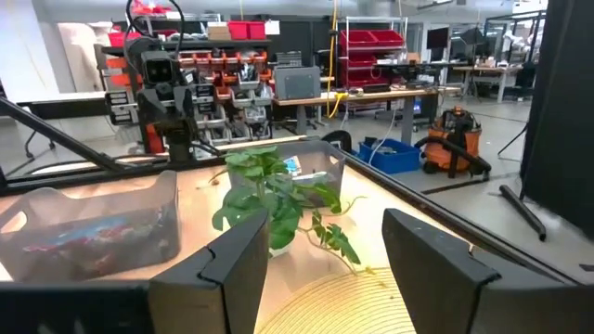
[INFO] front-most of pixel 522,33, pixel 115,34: pixel 115,34
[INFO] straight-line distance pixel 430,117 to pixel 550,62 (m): 1.6
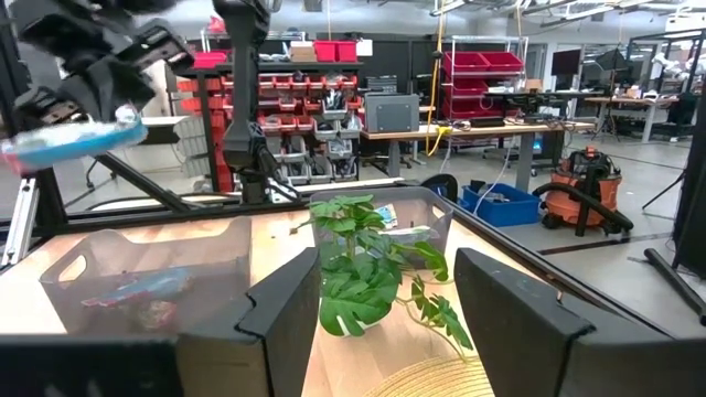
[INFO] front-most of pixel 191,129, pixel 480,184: pixel 191,129
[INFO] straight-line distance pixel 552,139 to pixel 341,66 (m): 2.4
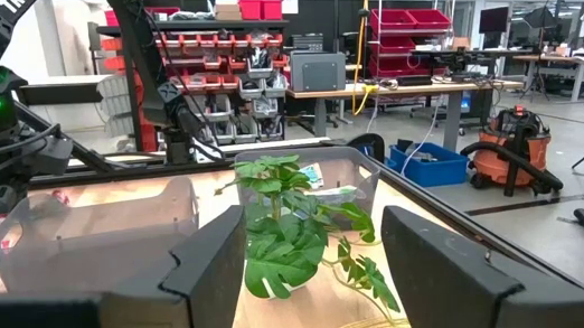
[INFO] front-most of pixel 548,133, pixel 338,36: pixel 548,133
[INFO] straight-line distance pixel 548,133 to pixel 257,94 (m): 2.0
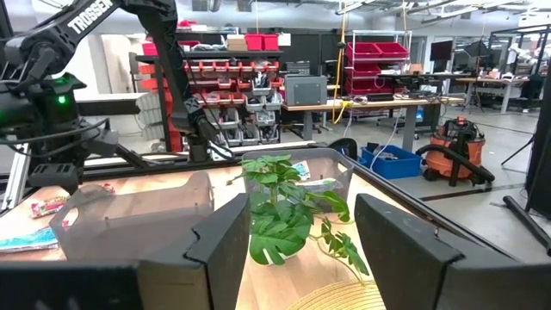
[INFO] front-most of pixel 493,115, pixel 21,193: pixel 21,193
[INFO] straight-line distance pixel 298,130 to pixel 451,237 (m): 3.5
